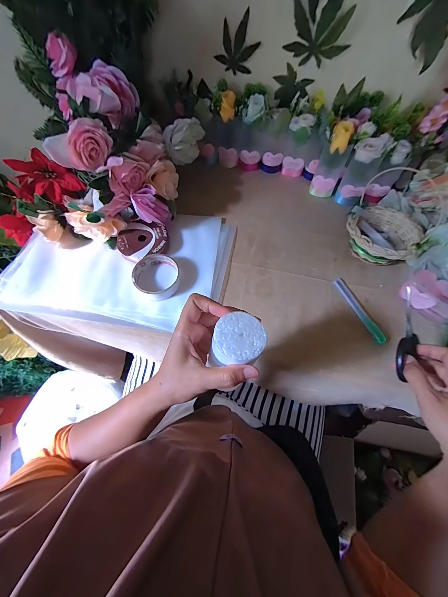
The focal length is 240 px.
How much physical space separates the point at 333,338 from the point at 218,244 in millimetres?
268

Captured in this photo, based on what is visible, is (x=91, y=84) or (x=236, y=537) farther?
(x=91, y=84)

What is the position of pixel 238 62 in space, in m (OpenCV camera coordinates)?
(0.028, -0.451, 0.462)

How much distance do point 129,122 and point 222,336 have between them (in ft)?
1.54

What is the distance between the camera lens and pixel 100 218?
0.42 metres

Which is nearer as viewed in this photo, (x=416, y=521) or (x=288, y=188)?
(x=416, y=521)

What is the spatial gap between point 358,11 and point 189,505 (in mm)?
701

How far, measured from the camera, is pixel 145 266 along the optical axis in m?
0.44

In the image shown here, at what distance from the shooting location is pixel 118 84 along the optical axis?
0.43m

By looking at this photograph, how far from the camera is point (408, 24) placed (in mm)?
381

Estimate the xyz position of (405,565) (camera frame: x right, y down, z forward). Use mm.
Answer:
(192, 283, 256)

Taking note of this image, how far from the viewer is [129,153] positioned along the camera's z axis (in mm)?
408

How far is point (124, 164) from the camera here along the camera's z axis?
1.257ft

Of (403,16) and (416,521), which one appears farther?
(403,16)

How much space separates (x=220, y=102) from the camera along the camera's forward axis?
0.48 metres

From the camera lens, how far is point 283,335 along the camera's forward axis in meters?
0.39

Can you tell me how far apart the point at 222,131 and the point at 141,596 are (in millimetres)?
689

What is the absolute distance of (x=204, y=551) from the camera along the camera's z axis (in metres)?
0.19

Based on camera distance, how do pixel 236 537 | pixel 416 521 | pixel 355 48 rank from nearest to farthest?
pixel 236 537
pixel 416 521
pixel 355 48

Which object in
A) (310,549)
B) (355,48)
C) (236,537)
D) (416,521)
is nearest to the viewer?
(236,537)

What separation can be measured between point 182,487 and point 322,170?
0.59 m

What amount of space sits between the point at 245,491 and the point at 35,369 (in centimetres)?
83.9

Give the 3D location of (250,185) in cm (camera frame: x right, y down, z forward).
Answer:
(6.3, -26.4, 56.6)
